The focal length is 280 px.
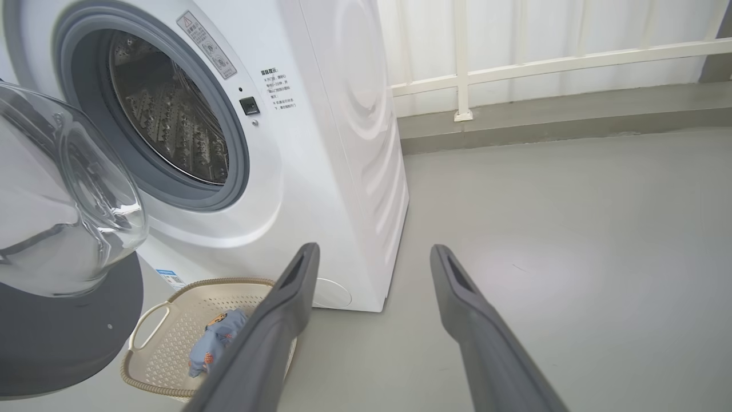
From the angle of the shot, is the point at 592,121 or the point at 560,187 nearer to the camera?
the point at 560,187

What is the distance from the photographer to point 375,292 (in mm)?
533

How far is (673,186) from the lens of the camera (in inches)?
26.59

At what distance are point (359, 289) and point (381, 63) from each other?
0.461 m

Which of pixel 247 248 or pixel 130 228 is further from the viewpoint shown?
pixel 247 248

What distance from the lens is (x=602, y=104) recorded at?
968 mm

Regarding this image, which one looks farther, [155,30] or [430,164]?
[430,164]

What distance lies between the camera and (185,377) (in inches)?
22.39

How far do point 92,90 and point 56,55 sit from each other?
7.5 centimetres

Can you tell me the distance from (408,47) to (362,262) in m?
0.918

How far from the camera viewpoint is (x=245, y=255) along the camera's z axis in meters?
0.557

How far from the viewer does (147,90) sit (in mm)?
574

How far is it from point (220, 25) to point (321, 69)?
0.385ft

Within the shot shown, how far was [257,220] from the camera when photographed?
50.5 centimetres

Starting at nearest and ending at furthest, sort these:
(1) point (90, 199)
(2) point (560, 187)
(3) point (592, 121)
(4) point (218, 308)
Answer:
(1) point (90, 199) → (4) point (218, 308) → (2) point (560, 187) → (3) point (592, 121)

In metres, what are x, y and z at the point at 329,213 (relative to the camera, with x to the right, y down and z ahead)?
(-0.053, 0.014, 0.427)

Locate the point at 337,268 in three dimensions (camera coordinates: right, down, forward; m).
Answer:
(-0.048, 0.116, 0.508)

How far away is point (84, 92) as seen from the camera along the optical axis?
0.435 metres

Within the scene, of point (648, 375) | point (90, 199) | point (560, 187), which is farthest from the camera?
point (560, 187)

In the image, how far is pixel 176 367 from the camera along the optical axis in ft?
1.853

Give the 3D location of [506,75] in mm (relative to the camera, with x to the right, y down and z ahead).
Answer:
(504, -456, 1002)

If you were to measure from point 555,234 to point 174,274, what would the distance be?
913 mm

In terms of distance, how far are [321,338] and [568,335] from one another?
0.454 meters
